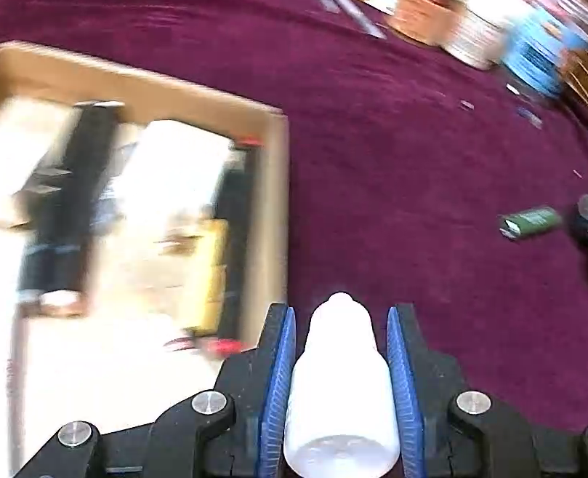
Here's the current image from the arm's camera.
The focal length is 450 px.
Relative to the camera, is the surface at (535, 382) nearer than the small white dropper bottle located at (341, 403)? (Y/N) N
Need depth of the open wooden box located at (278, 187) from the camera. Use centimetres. 23.5
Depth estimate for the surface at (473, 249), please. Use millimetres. 308
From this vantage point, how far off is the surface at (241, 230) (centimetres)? 23.8
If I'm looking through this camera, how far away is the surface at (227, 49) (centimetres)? 36.8
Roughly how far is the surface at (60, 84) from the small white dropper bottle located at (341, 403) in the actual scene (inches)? 10.6
